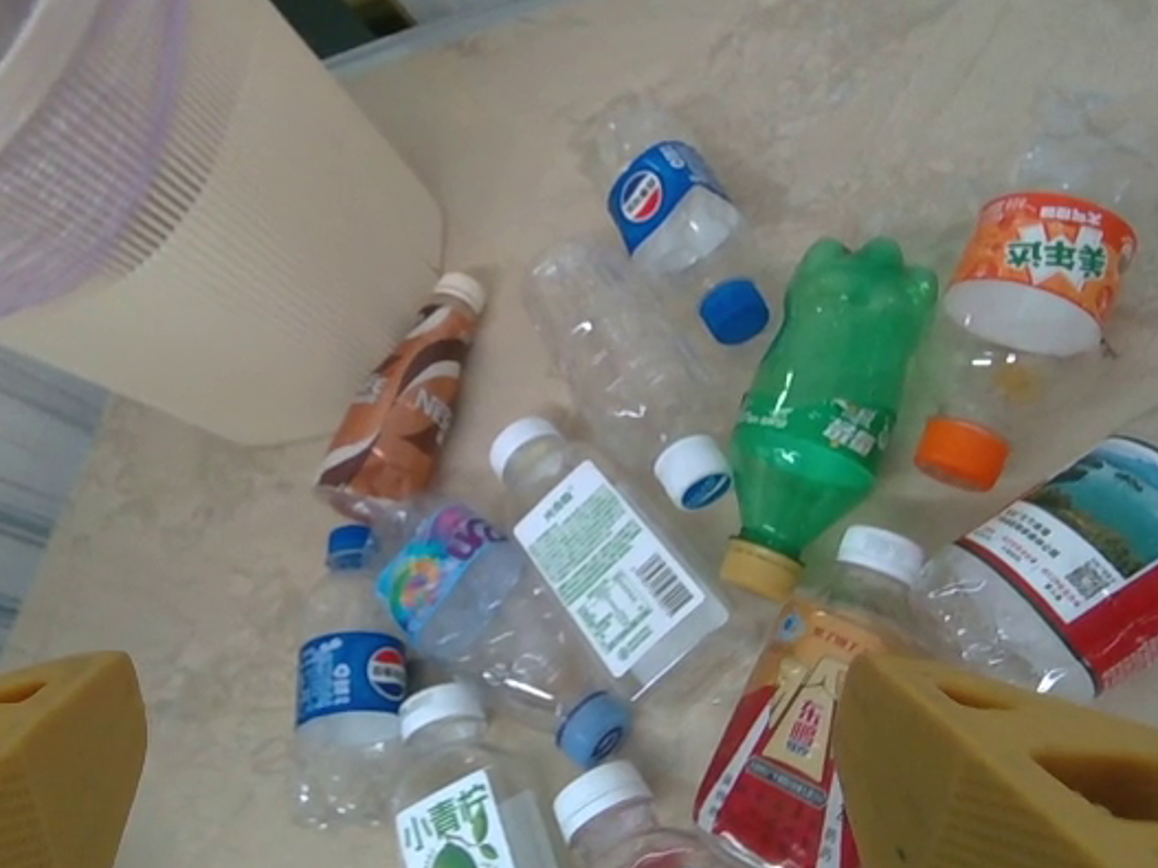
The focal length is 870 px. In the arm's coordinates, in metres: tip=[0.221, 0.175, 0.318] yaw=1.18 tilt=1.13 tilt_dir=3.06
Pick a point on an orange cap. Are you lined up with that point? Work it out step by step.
Orange cap: at (963, 453)
Spot straight below the gripper: (954, 860)
Error right in the picture ≈ 0.045 m
Error up in the picture ≈ 0.132 m
Picture right, in the arm's axes = (cos(yaw), sin(yaw)) = (cos(1.18), sin(1.18)) = (0.381, 0.925)
Picture up, in the arm's axes = (-sin(yaw), cos(yaw)) = (-0.925, 0.381)
Move = error right × picture right + error up × picture up = 0.045 × (0.381, 0.925) + 0.132 × (-0.925, 0.381) = (-0.105, 0.092) m
Target = tip + move = (0.221, 0.175) + (-0.105, 0.092) = (0.116, 0.267) m
Distance to move = √((-0.105)² + 0.092²) = 0.140 m
Lined up (within 0.02 m)? 0.140 ≥ 0.02, so no
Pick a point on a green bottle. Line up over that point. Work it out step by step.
Green bottle: at (811, 431)
Spot straight below the gripper: (954, 860)
Error right in the picture ≈ -0.005 m
Error up in the picture ≈ 0.149 m
Picture right, in the arm's axes = (cos(yaw), sin(yaw)) = (cos(1.18), sin(1.18)) = (0.381, 0.925)
Picture up, in the arm's axes = (-sin(yaw), cos(yaw)) = (-0.925, 0.381)
Move = error right × picture right + error up × picture up = -0.005 × (0.381, 0.925) + 0.149 × (-0.925, 0.381) = (-0.140, 0.052) m
Target = tip + move = (0.221, 0.175) + (-0.140, 0.052) = (0.081, 0.227) m
Distance to move = √((-0.140)² + 0.052²) = 0.149 m
Lined up before moving (within 0.02 m)? 0.149 ≥ 0.02, so no
